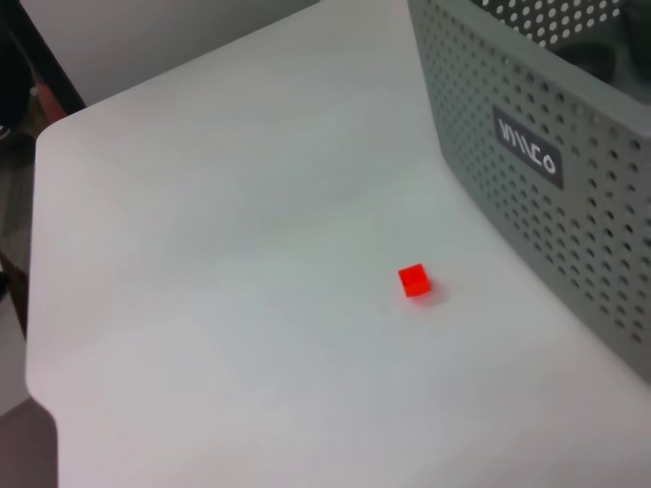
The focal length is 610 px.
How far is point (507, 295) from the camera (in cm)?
36.4
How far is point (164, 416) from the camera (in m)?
0.379
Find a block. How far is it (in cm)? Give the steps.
Location: (414, 281)
Endpoints: (411, 265), (420, 296)
Apparent size = sqrt((420 - 411)^2 + (296 - 265)^2) = 32 px
Actual size ≈ 2.0 cm
Distance from the camera = focal length * actual size / apparent size = 610 * 2.0 / 32 = 38.1 cm
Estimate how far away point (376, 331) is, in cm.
37.4
